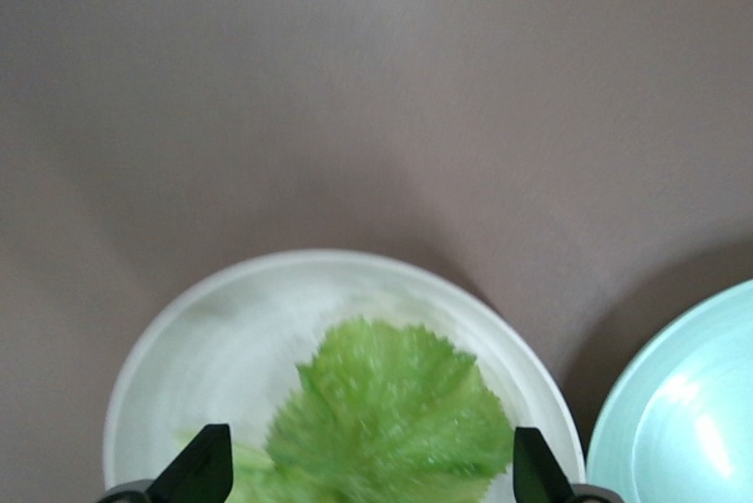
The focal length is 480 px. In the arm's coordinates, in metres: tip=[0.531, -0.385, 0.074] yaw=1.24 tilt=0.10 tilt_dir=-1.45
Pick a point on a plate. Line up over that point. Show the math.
Plate: at (237, 328)
Spot straight below the gripper: (391, 394)
Error right in the picture ≈ -0.073 m
Error up in the picture ≈ 0.028 m
Picture right, in the arm's axes = (cos(yaw), sin(yaw)) = (cos(1.24), sin(1.24)) = (0.325, 0.946)
Picture up, in the arm's axes = (-sin(yaw), cos(yaw)) = (-0.946, 0.325)
Move = error right × picture right + error up × picture up = -0.073 × (0.325, 0.946) + 0.028 × (-0.946, 0.325) = (-0.050, -0.060) m
New position = tip + move = (0.531, -0.385) + (-0.050, -0.060) = (0.481, -0.445) m
Length of the move = √((-0.050)² + (-0.060)²) = 0.078 m
Lined up to begin with (within 0.02 m)? 0.078 ≥ 0.02, so no
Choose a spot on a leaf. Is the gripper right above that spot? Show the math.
Leaf: at (387, 429)
Spot straight below the gripper: (391, 394)
Error right in the picture ≈ -0.002 m
Error up in the picture ≈ -0.016 m
Picture right, in the arm's axes = (cos(yaw), sin(yaw)) = (cos(1.24), sin(1.24)) = (0.325, 0.946)
Picture up, in the arm's axes = (-sin(yaw), cos(yaw)) = (-0.946, 0.325)
Move = error right × picture right + error up × picture up = -0.002 × (0.325, 0.946) + (-0.016) × (-0.946, 0.325) = (0.014, -0.007) m
New position = tip + move = (0.531, -0.385) + (0.014, -0.007) = (0.545, -0.392) m
Length of the move = √(0.014² + (-0.007)²) = 0.016 m
Lined up (within 0.02 m)? 0.016 < 0.02, so yes
